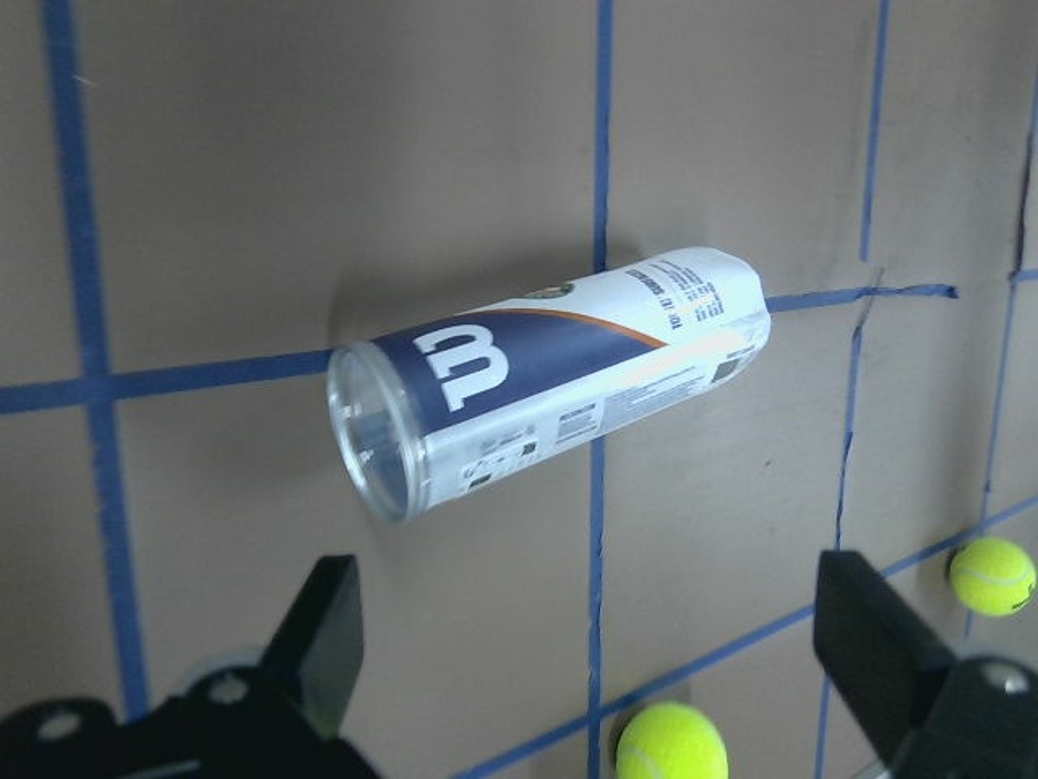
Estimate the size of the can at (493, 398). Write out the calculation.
True span ≈ 21.7 cm
Edge pixels: (339, 443), (769, 319)
Span in pixels = √((769 − 339)² + (443 − 319)²) = 448 px
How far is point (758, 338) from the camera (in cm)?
37.9
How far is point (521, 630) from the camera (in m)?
0.417
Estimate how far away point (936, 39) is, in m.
0.545
